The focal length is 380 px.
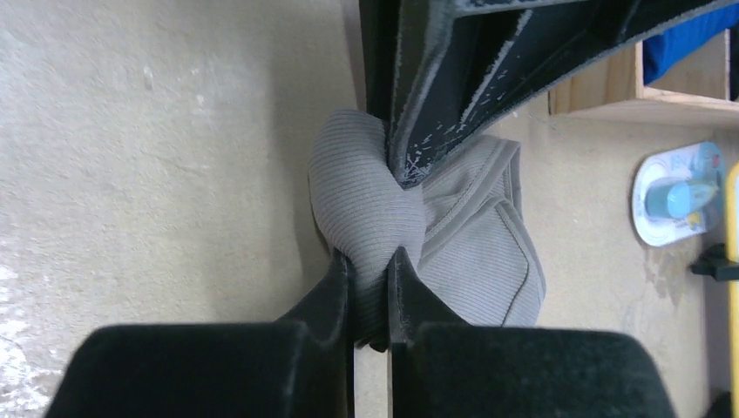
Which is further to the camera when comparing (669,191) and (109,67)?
(669,191)

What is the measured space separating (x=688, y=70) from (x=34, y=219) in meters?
0.36

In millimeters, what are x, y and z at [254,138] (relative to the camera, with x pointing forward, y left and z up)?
(143, 47, 29)

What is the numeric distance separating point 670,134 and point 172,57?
0.35 metres

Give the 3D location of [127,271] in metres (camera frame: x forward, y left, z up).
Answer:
(0.124, 0.082, -0.018)

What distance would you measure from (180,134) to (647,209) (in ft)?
1.02

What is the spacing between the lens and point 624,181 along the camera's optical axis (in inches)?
10.71

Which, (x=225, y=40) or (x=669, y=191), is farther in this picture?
(x=669, y=191)

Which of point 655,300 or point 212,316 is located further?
point 655,300

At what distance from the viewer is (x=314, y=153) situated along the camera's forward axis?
0.439 feet

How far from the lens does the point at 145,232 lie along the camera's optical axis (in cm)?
12.6

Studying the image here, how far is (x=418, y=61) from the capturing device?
9.3cm

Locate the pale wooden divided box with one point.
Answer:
[671, 109]

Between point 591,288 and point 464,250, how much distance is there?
0.430 feet

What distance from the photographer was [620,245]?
27.1cm

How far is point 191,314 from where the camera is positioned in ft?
0.44

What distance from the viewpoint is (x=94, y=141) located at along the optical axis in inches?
4.68

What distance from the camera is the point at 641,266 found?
0.29m
